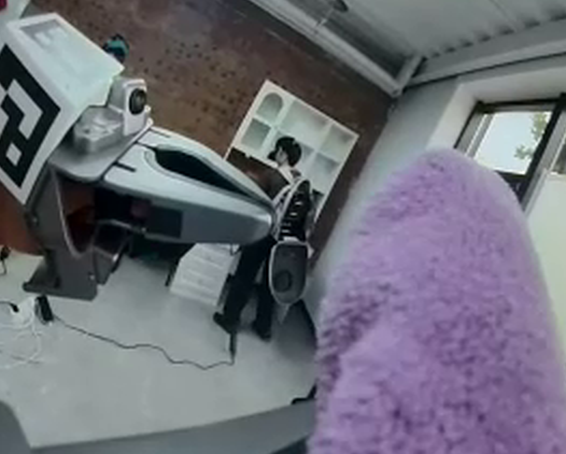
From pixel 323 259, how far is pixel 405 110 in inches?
71.12

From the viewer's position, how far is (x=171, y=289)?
2897 millimetres

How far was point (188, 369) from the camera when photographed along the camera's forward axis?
6.774 ft

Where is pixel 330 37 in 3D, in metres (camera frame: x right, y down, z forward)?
(0.305, -1.720, 2.772)

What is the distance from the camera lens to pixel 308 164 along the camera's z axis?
10.617 feet

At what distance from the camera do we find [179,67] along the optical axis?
10.276 feet

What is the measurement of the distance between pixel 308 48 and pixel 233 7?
0.84 meters

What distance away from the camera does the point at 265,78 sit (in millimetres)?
3231

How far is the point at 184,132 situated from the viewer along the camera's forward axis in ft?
10.73

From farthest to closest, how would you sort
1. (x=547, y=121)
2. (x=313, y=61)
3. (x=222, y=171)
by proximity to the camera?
(x=313, y=61) > (x=547, y=121) > (x=222, y=171)

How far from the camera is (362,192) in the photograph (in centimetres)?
326.9

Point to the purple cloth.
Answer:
(440, 384)

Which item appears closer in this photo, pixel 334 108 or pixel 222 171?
pixel 222 171

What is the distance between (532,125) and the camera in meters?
1.76

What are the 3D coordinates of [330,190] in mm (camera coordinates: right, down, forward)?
(459, -369, 3321)

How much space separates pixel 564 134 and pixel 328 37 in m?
2.24

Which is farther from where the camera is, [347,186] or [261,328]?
[347,186]

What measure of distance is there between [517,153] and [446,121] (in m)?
0.71
